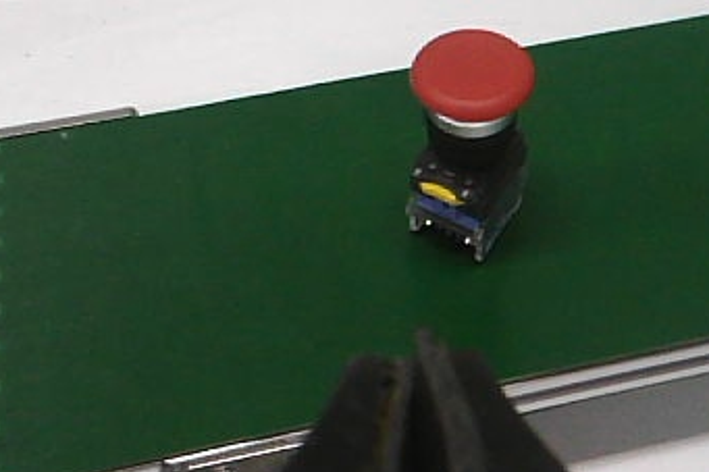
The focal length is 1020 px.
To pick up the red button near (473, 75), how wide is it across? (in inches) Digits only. 1.4
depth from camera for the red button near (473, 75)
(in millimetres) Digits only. 301
